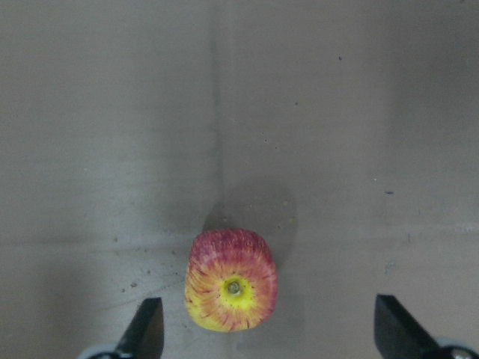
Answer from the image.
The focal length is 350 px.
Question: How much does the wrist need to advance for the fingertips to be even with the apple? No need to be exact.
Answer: 6cm

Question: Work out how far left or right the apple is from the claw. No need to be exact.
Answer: 2cm left

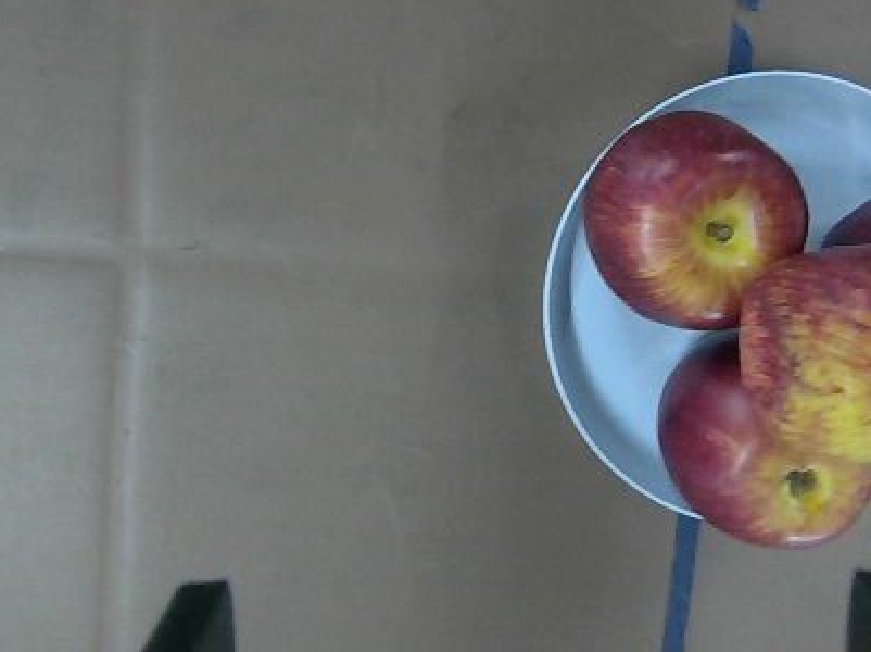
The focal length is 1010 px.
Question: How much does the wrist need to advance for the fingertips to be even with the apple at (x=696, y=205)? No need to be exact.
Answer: 18cm

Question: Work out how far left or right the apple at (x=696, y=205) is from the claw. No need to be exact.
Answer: 7cm right

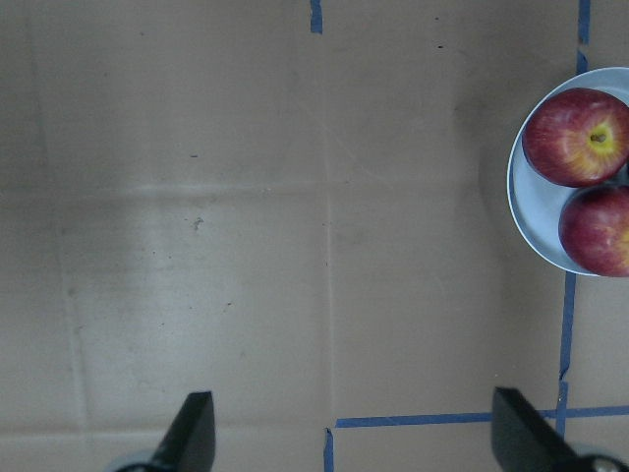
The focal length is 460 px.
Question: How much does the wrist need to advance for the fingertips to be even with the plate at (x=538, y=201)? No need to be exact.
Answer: 27cm

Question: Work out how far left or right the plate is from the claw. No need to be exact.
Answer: 19cm right

